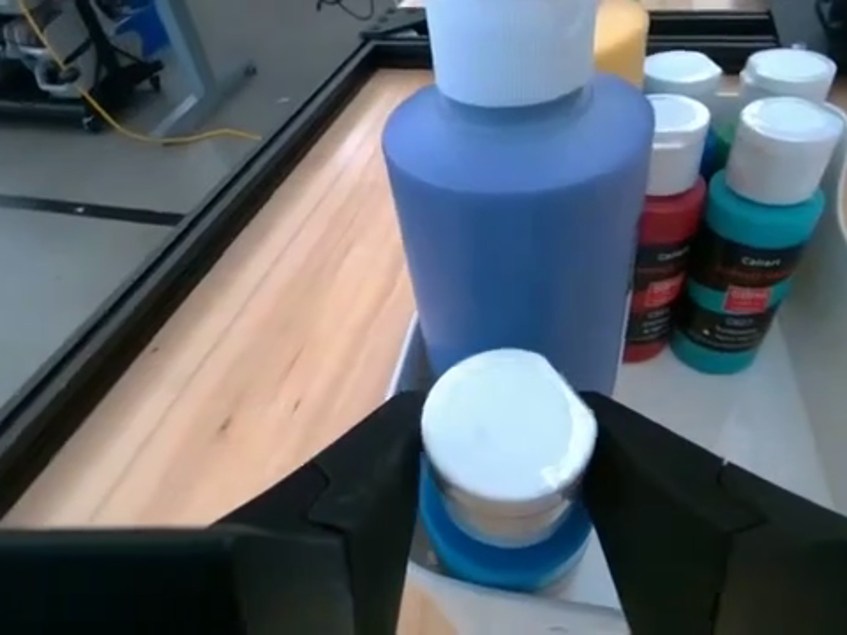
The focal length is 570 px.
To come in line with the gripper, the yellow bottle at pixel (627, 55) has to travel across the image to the left.
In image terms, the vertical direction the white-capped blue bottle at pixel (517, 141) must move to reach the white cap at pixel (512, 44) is up.
